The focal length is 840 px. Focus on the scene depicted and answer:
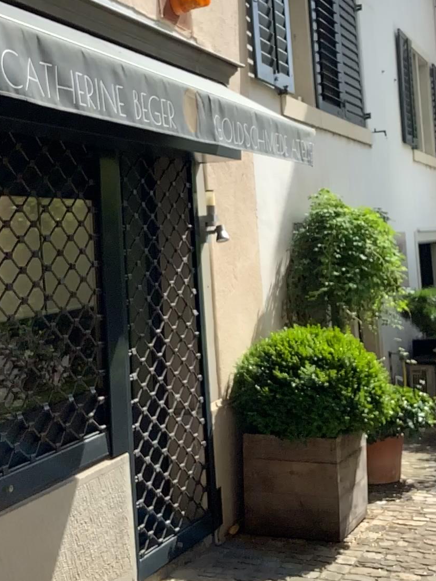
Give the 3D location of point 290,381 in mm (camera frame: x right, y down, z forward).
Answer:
(397, 497, 4639)

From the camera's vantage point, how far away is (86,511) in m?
3.64

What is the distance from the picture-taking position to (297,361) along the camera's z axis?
483 cm

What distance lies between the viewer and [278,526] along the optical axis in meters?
4.85

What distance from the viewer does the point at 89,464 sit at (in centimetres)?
368

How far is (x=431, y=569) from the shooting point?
4133mm

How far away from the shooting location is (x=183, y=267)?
4652 mm

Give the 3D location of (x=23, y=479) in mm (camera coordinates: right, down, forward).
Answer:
(-727, 703, 3261)

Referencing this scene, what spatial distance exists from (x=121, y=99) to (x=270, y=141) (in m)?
1.30

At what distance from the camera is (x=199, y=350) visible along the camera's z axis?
4.78 metres

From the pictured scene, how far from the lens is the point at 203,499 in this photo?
4811mm

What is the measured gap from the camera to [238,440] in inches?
190

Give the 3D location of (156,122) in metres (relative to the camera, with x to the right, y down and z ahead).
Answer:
(-0.21, -0.58, 2.87)
